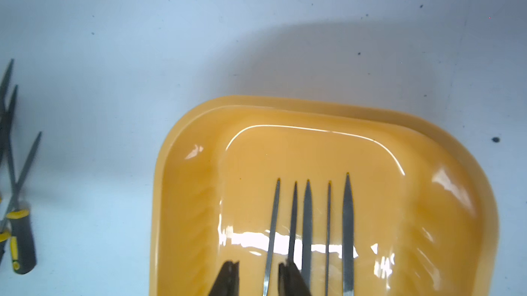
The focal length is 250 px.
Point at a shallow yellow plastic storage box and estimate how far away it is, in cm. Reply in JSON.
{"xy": [240, 143], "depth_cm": 19.7}
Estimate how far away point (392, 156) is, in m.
0.174
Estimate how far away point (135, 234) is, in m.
0.231
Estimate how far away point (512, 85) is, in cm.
15.6
